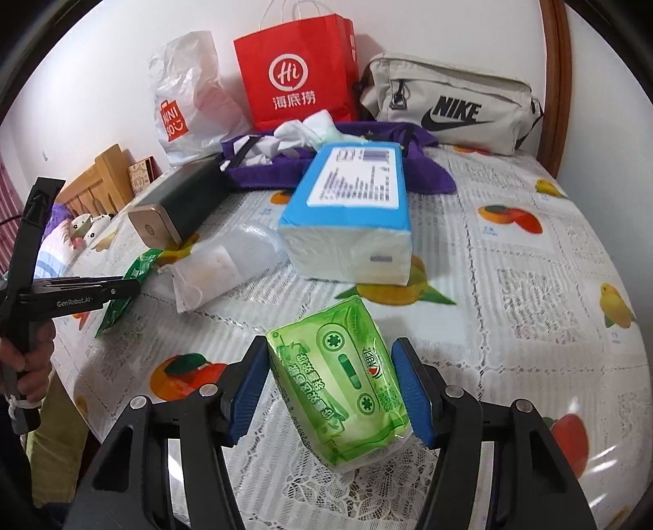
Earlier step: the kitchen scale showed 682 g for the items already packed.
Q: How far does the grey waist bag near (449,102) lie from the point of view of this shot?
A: Approx. 33.2 centimetres
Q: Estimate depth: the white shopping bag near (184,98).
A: Approx. 36.3 centimetres
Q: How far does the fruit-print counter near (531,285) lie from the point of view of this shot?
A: Approx. 16.5 centimetres
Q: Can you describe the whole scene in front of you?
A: I see a table covered with a white cloth printed with fruit and text, holding packaged tissues, shopping bags, a Nike bag and other small items. My black gripper with blue pads is in the foreground, and another black device with a person's hand beside it is at the left. Part of a wooden bed or chair frame and some plush-looking things are in the background.
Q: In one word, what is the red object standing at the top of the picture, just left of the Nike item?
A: Bag
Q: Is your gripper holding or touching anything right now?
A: No, it looks open and empty.
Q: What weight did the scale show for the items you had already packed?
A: The scale showed 682 g.
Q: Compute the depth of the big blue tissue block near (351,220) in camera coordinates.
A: Approx. 15.5 centimetres
